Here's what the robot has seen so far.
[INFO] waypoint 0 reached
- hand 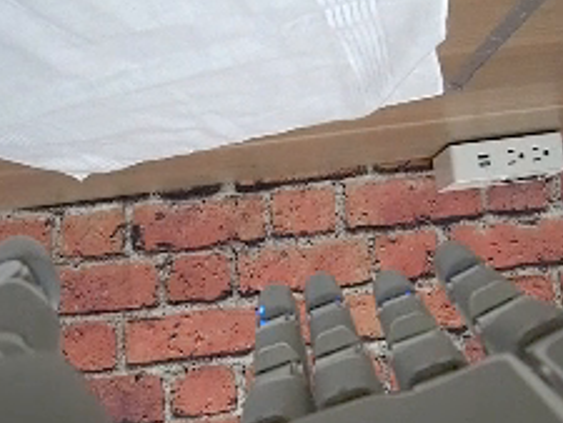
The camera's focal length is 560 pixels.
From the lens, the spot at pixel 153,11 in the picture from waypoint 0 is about 0.31 meters away.
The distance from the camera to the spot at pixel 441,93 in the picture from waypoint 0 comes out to 0.52 meters.
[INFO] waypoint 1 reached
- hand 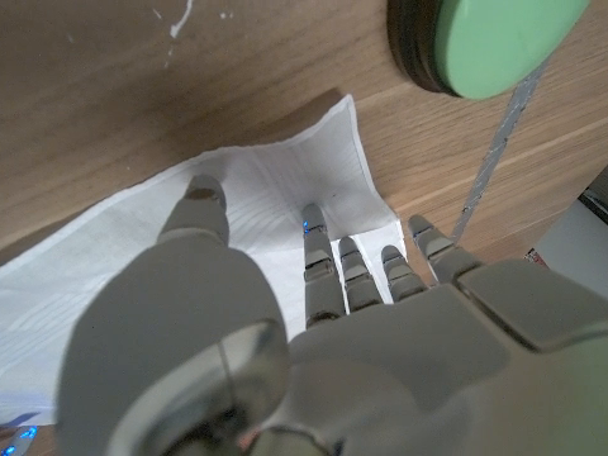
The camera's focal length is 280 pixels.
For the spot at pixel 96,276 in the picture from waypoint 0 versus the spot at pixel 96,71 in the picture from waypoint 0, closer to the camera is the spot at pixel 96,71 in the picture from waypoint 0.
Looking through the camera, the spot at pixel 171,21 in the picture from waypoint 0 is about 0.32 meters away.
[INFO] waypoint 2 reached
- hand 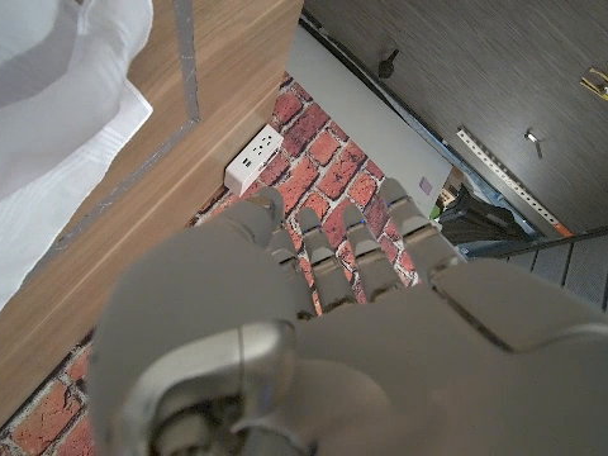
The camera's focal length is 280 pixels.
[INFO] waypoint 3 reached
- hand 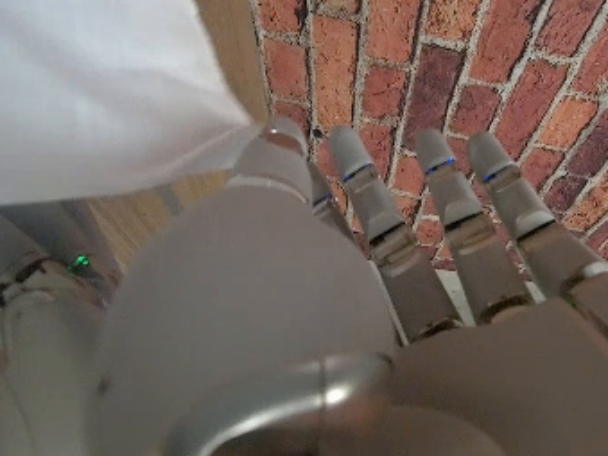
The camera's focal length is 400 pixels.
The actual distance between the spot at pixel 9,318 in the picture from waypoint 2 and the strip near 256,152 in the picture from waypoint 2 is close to 0.44 meters.
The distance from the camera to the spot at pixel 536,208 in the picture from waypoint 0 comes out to 0.79 meters.
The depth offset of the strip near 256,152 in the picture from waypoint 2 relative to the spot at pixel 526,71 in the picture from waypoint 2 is -0.70 meters.
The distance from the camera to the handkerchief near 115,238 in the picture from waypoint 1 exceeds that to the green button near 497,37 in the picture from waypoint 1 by 0.05 meters.
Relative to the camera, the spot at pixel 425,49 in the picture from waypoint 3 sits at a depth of 0.50 meters.
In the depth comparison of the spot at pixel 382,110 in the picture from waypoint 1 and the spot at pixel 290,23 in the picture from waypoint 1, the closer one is the spot at pixel 290,23 in the picture from waypoint 1.
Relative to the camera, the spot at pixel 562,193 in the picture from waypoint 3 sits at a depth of 0.64 meters.
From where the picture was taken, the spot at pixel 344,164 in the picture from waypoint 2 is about 0.76 meters away.
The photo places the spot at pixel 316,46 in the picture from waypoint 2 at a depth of 1.73 meters.
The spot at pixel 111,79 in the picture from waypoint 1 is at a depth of 0.11 meters.
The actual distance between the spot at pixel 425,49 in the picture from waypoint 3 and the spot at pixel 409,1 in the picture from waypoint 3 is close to 0.06 meters.
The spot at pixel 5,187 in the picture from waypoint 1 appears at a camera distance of 0.13 meters.
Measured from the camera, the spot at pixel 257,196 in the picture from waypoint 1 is 0.17 meters away.
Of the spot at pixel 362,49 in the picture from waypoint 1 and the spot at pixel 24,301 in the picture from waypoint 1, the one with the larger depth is the spot at pixel 24,301 in the picture from waypoint 1.
